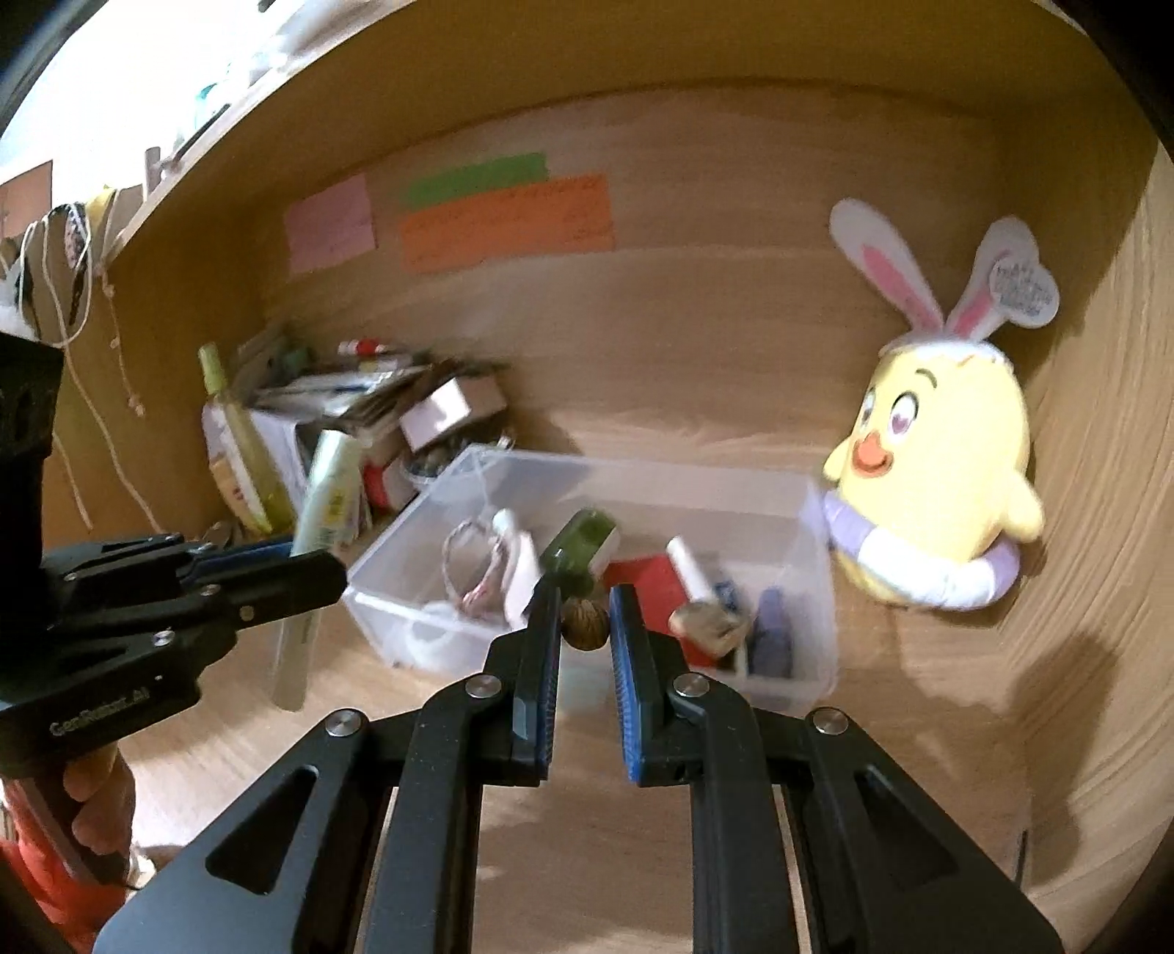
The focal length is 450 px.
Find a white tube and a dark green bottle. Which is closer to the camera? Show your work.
White tube: pixel (336, 478), depth ~ 15.6 cm
Dark green bottle: pixel (580, 551), depth ~ 29.4 cm
Depths: 15.6 < 29.4
Closer to the camera: white tube
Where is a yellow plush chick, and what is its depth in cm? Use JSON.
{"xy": [927, 508], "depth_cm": 19.3}
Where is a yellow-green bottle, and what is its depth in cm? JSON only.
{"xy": [263, 488], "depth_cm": 37.0}
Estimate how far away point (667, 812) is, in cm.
17.8
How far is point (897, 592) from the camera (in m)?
0.194
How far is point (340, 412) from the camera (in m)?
0.320
